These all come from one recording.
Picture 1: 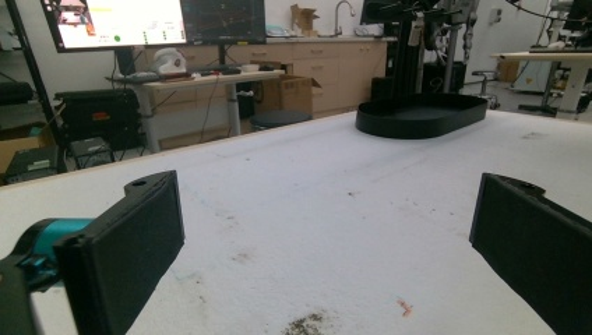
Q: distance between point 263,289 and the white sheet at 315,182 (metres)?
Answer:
About 0.16 metres.
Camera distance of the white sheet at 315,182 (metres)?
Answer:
Close to 0.32 metres.
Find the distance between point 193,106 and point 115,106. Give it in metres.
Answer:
Looks like 0.83 metres.
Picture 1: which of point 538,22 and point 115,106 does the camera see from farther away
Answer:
Point 538,22 is deeper.
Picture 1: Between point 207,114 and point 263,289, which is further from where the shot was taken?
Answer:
Farther: point 207,114
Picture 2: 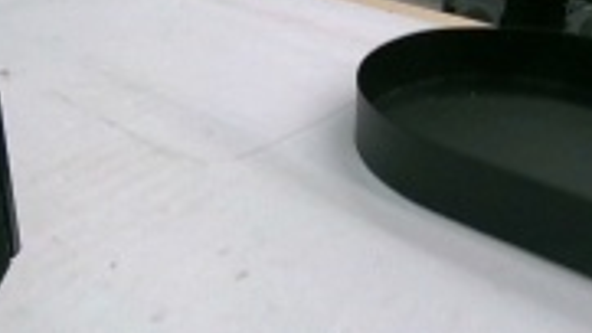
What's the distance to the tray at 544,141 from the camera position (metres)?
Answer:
Its depth is about 0.33 metres.
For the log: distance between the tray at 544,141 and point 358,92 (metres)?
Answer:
I get 0.10 metres.
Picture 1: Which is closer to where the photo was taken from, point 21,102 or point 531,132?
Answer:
Point 531,132 sits closer.
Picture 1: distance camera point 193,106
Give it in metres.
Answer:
Its depth is about 1.92 metres.
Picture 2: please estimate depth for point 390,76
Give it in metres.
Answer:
0.37 metres, roughly.
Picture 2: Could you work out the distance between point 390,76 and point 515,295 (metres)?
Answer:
Just about 0.16 metres.
